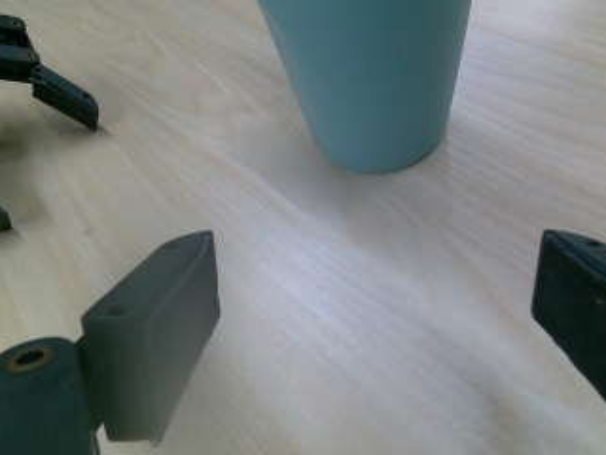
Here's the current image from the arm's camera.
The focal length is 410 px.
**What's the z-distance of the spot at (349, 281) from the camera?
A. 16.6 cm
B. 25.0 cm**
A

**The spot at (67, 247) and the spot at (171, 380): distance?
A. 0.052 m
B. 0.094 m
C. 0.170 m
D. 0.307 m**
C

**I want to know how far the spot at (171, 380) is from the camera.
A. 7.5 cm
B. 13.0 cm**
A

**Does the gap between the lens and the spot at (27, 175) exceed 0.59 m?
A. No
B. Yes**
A

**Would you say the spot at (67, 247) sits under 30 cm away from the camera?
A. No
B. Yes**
B

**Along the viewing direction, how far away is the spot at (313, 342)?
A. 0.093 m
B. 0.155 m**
B

